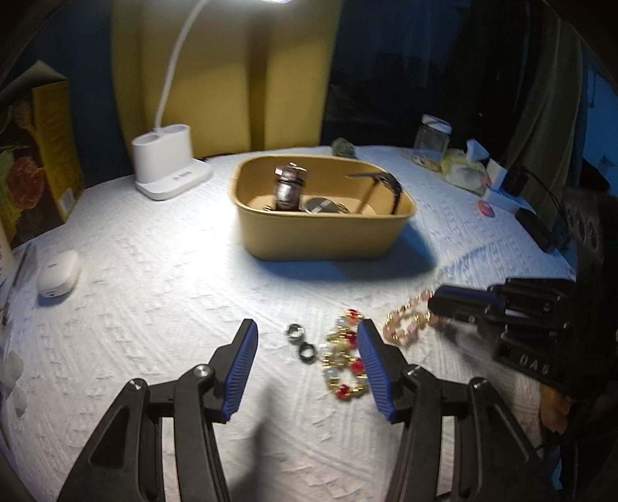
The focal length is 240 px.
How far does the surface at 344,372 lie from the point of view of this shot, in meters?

0.145 meters

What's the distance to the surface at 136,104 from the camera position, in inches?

9.6 inches

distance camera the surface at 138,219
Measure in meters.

0.226 meters

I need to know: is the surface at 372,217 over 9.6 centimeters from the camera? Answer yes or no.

yes

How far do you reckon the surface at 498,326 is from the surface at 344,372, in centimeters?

10.4 centimeters

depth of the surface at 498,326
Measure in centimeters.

10.3 centimeters

